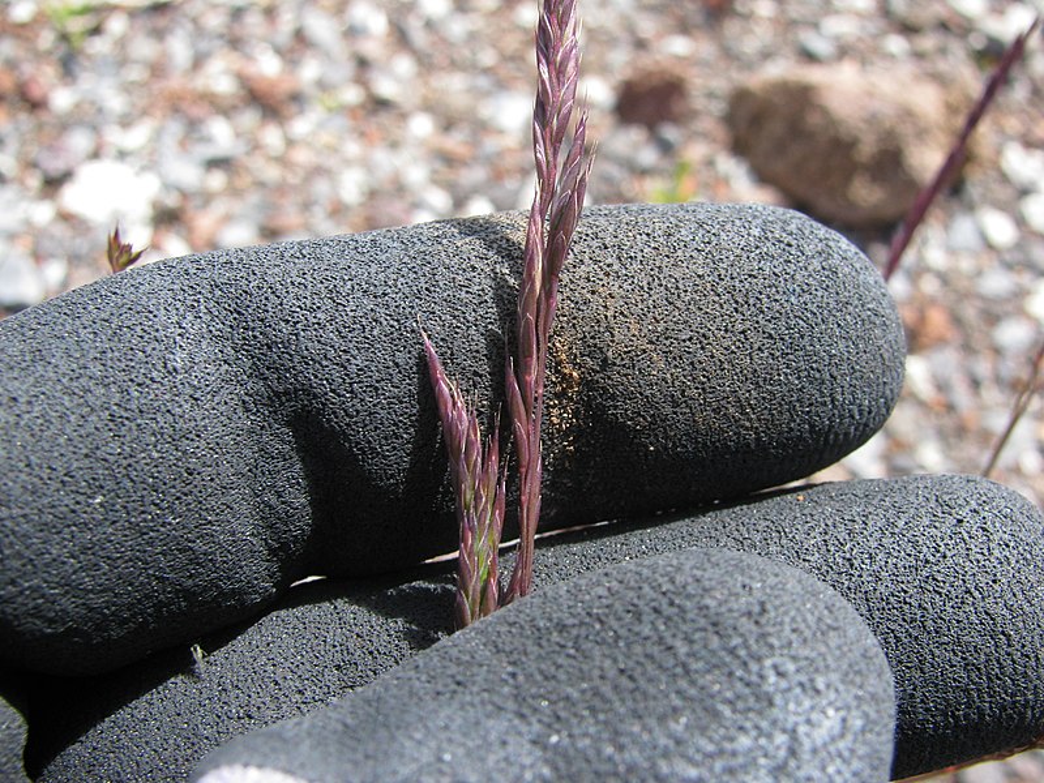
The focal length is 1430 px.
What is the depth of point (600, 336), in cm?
12.3
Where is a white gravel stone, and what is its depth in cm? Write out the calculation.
Location: (110, 193)
Edges: (60, 192), (158, 193)
Size in pixels = sqrt((158 - 60)**2 + (193 - 192)**2) = 98 px
Actual size ~ 1.4 cm
Distance = focal length * actual size / size in pixels = 1430 * 1.4 / 98 = 20.4 cm
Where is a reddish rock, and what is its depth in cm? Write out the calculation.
Location: (848, 137)
Edges: (734, 132), (953, 140)
Size in pixels = sqrt((953 - 734)**2 + (140 - 132)**2) = 219 px
Actual size ~ 3.3 cm
Distance = focal length * actual size / size in pixels = 1430 * 3.3 / 219 = 21.5 cm
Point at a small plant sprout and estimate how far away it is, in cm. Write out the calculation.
Location: (470, 495)
Edges: (423, 330), (486, 615)
Size in pixels = sqrt((486 - 423)**2 + (615 - 330)**2) = 292 px
Actual size ~ 2.4 cm
Distance = focal length * actual size / size in pixels = 1430 * 2.4 / 292 = 11.8 cm
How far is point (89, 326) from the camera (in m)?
0.12
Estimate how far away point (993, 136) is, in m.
0.22
